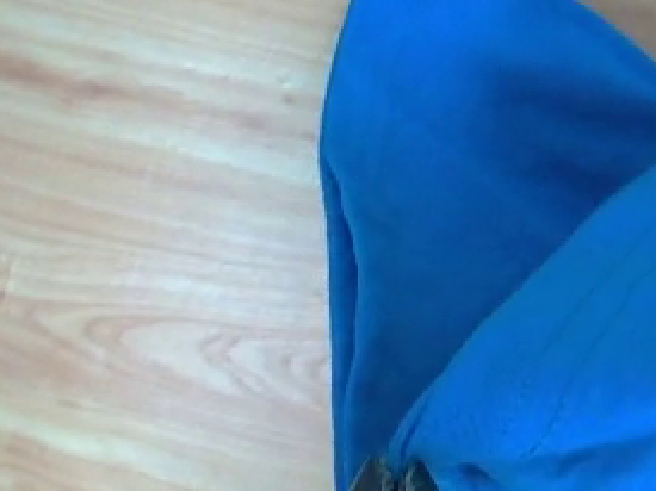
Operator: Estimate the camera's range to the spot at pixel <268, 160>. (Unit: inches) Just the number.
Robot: 13.0
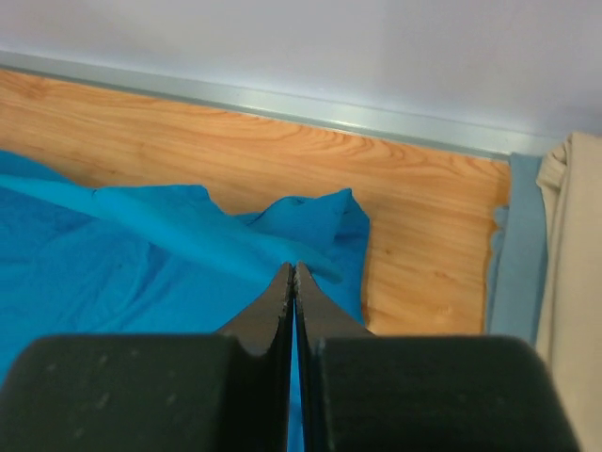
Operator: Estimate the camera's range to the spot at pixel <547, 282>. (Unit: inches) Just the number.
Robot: 8.5
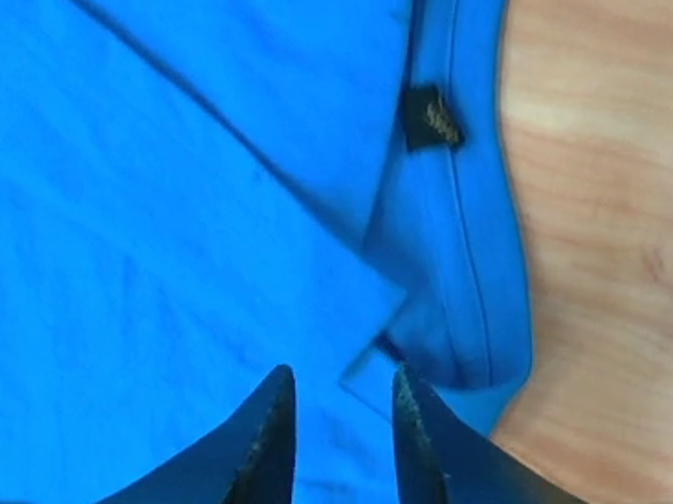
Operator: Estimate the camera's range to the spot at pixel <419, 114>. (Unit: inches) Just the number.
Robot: 7.4
